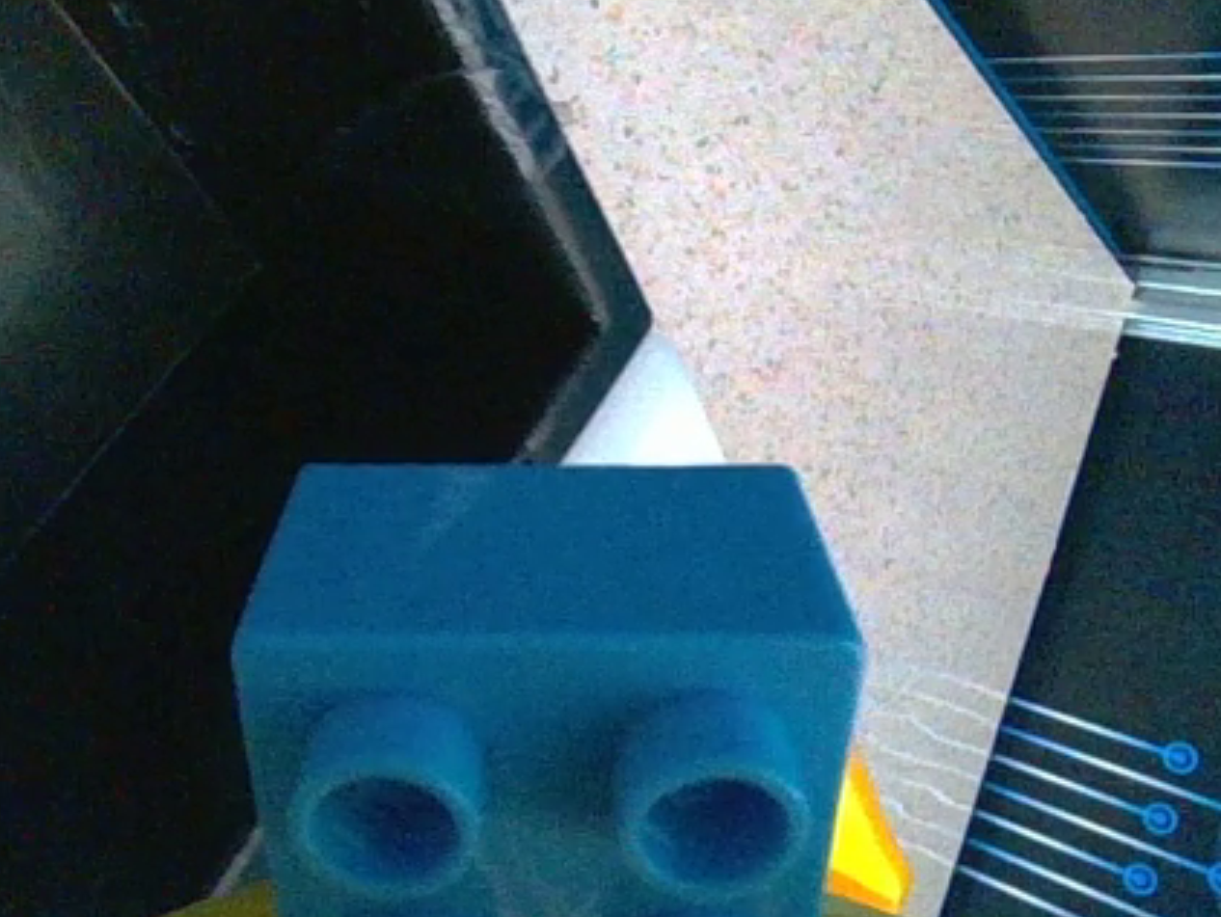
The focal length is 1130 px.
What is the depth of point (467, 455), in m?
0.154
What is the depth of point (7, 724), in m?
0.160
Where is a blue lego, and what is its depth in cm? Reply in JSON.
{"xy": [548, 698], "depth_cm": 6.1}
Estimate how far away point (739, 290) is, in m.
0.327
